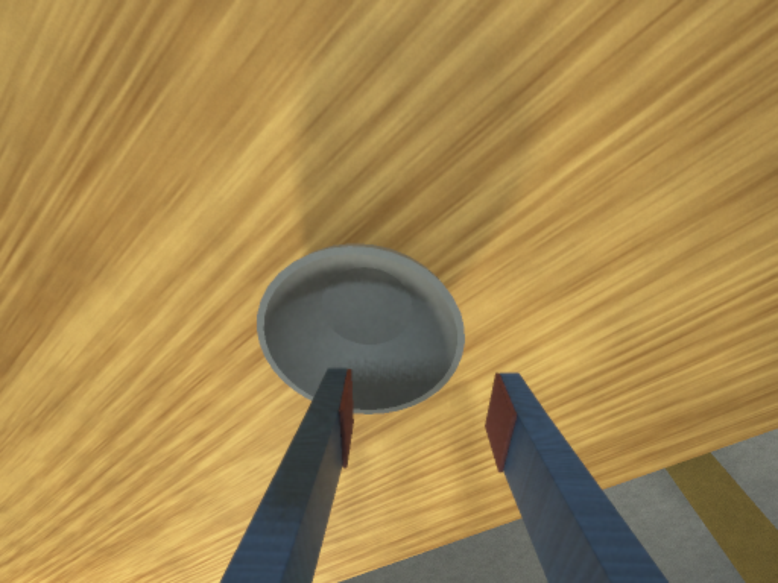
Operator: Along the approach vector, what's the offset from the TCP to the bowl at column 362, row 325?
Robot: approximately 0.064 meters
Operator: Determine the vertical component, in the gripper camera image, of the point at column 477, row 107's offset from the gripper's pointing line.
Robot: up by 0.084 meters
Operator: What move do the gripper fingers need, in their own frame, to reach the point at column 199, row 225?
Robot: left by 0.097 meters, up by 0.037 meters, forward by 0.067 meters
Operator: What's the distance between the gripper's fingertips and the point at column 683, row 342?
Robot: approximately 0.154 meters
